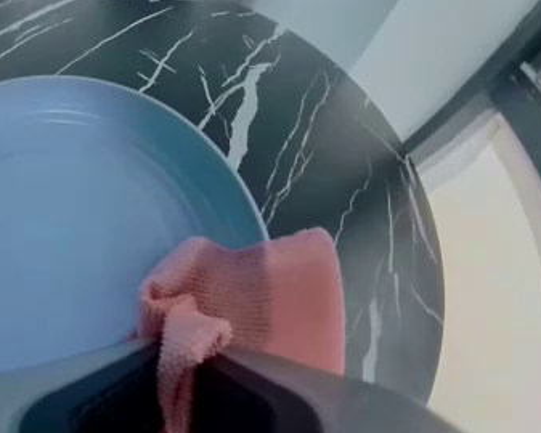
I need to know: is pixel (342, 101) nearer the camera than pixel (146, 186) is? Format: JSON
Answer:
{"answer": false}
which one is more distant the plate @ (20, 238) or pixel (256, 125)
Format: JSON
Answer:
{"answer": "pixel (256, 125)"}
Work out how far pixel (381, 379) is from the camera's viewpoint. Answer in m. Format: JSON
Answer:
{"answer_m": 0.155}
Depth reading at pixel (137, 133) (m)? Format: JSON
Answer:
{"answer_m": 0.126}
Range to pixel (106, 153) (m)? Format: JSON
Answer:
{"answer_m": 0.118}
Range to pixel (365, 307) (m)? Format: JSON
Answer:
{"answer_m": 0.174}
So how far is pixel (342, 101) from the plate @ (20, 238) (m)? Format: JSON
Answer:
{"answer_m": 0.363}
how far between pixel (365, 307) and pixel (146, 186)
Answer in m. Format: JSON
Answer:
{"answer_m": 0.168}
